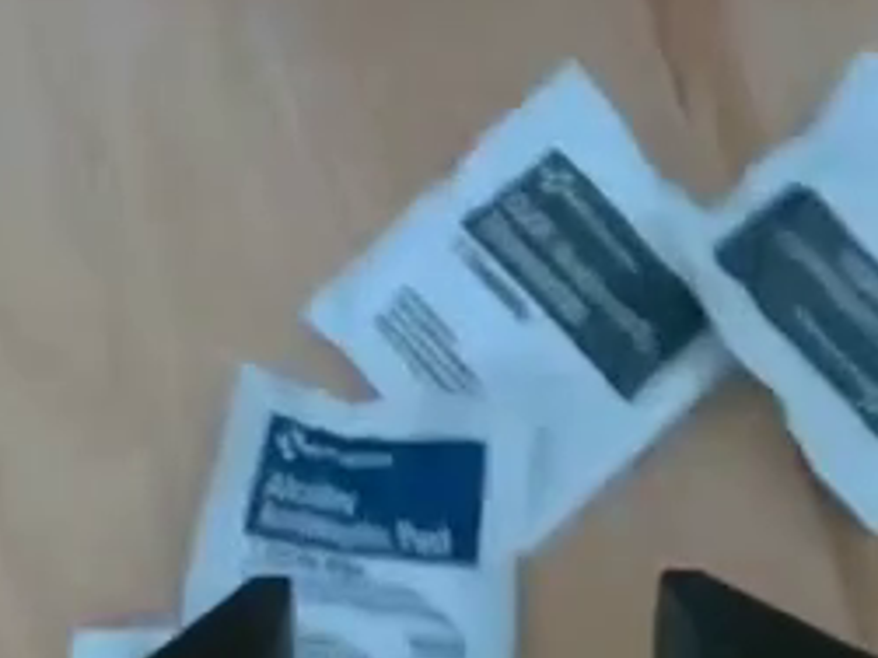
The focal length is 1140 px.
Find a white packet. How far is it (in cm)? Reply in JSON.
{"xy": [519, 302], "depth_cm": 16.6}
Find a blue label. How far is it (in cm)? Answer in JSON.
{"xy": [358, 495], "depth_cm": 16.5}
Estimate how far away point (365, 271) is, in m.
0.17
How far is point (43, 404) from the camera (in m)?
0.17
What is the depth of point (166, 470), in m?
0.17
